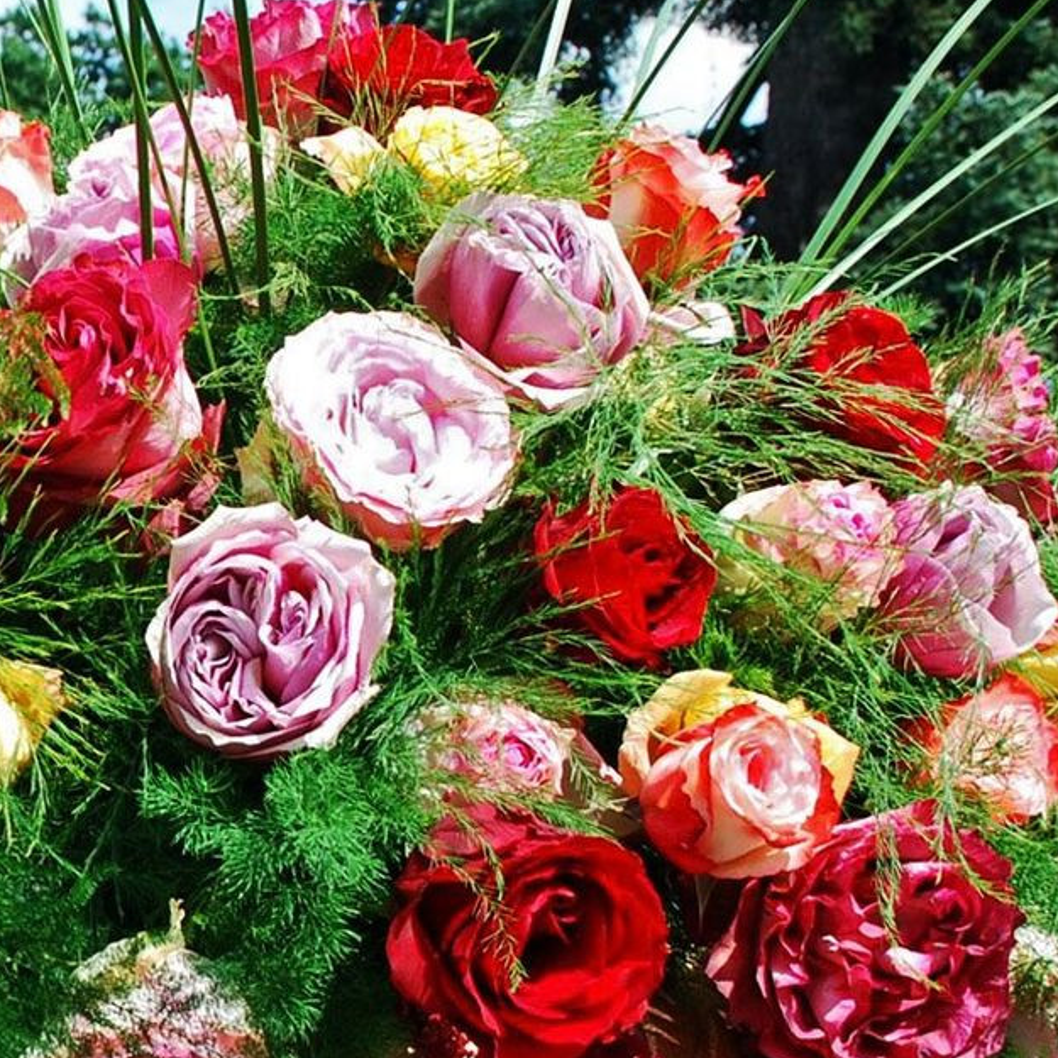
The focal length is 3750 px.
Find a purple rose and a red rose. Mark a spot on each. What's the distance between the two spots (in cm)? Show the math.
Purple rose: at (268, 630), depth: about 128.6 cm
Red rose: at (877, 958), depth: about 129.4 cm
Offset across the image: about 23.9 cm
Depth offset = 129.4 - 128.6 = 0.8 cm
Straight-line distance = sqrt(offset across the image^2 + depth offset^2) = sqrt(23.9^2 + 0.8^2) = 23.9 cm
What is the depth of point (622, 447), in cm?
135.5
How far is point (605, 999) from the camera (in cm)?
124.8
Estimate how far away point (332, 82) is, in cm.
146.9
